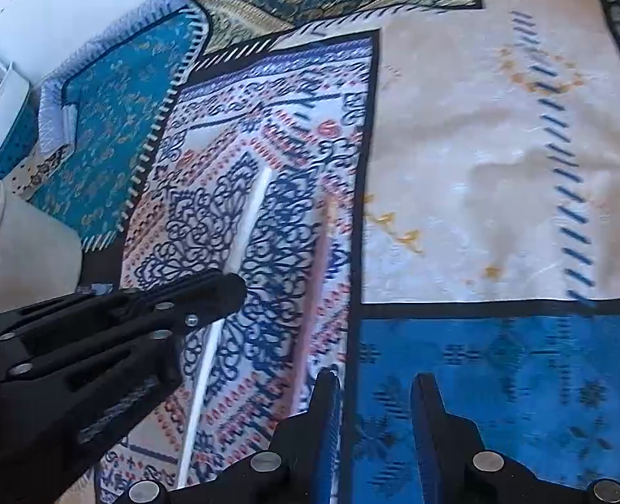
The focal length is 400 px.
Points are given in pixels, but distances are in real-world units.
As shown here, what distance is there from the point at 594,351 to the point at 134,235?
28.1cm

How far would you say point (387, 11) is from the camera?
0.25 m

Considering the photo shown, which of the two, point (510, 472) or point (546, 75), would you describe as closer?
point (510, 472)

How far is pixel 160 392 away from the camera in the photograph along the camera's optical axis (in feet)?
0.37

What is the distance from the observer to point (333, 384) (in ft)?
0.36

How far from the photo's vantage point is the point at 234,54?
0.31 metres

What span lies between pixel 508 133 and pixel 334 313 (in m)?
0.13

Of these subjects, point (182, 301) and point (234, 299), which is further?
point (234, 299)

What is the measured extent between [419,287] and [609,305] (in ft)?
0.29

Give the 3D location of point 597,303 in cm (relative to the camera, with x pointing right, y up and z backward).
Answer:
(12.3, -2.0, -13.9)

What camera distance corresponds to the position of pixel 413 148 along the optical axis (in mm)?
201

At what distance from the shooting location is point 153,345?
0.12 metres

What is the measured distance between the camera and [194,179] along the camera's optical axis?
25.7 cm

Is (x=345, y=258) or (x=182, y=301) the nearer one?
(x=182, y=301)

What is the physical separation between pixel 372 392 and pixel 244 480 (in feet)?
0.34

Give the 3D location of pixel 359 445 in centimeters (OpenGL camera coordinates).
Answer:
(2.0, -8.4, -15.8)

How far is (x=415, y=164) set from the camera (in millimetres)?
197

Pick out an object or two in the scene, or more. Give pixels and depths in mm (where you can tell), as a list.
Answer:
- white chopstick (249,224): 226 mm
- brown chopstick (318,276): 194 mm
- white paper cup (27,249)
